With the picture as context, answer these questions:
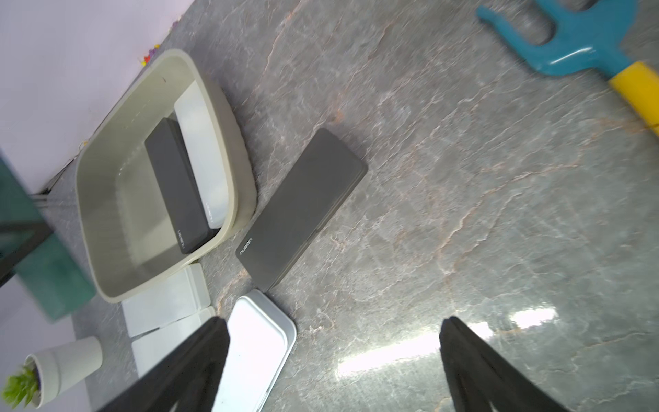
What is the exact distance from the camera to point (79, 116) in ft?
1.629

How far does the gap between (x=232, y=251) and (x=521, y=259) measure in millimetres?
345

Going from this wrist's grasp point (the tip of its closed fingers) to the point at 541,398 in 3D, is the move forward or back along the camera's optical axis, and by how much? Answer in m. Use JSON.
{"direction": "back", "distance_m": 0.037}

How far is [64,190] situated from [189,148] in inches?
19.08

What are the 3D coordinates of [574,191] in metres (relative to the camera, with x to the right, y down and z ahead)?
(0.203, -0.007, 0.192)

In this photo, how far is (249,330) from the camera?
288 mm

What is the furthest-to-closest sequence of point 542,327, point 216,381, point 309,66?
point 309,66 → point 542,327 → point 216,381

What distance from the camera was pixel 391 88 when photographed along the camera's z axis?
0.250 meters

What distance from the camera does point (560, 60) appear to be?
18.9 cm

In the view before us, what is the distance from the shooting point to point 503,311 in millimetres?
211

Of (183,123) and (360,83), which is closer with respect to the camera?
(360,83)

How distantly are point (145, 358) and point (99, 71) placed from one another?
493 millimetres

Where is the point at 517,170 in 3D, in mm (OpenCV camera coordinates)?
(167, -25, 207)

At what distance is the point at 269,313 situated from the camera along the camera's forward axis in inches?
11.30

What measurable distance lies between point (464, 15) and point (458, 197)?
0.165m

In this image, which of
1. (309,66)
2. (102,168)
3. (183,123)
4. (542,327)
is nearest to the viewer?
(542,327)

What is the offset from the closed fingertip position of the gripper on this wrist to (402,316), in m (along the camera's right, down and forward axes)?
(0.075, 0.064, 0.151)

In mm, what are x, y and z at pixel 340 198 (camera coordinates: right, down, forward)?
(11, -3, 250)

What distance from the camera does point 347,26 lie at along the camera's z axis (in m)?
0.269

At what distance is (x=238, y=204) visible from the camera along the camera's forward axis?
272mm

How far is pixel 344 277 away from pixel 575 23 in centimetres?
29.6

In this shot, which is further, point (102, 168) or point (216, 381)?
point (102, 168)

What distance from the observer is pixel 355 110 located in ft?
0.875

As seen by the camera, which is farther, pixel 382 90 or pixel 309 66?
pixel 309 66

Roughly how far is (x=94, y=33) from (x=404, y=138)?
528 mm

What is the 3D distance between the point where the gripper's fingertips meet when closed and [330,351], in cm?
21.9

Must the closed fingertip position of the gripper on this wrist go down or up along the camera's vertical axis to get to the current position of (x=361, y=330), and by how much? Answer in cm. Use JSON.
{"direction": "down", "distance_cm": 8.7}
